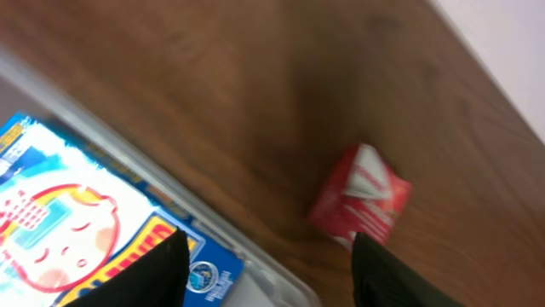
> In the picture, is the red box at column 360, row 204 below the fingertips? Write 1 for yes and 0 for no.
0
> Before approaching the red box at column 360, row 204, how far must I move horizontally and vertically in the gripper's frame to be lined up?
79 millimetres to the right, then 71 millimetres down
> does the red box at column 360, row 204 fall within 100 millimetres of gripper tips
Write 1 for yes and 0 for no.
0
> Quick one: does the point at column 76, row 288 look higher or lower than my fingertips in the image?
lower
